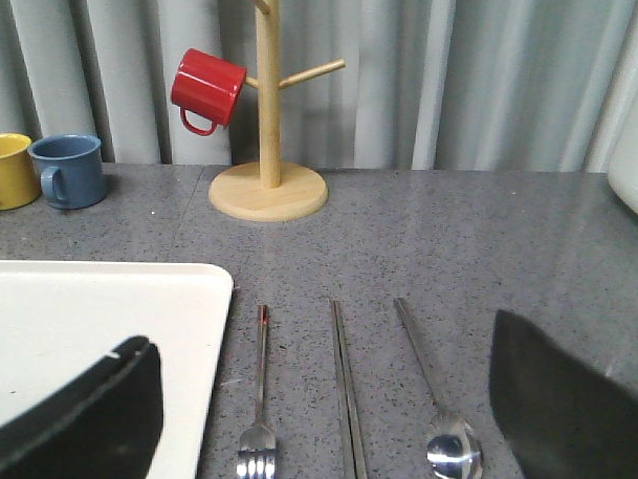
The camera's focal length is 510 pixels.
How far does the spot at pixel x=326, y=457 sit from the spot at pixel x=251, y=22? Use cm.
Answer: 52.9 cm.
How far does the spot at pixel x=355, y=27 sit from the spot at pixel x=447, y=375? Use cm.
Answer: 45.2 cm.
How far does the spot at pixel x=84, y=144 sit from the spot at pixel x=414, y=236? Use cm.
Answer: 40.2 cm.
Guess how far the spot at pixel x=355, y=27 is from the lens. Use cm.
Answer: 65.3 cm.
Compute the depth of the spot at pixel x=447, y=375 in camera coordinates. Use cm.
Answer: 40.8 cm.
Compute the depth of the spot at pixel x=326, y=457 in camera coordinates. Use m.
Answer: 0.344 m.
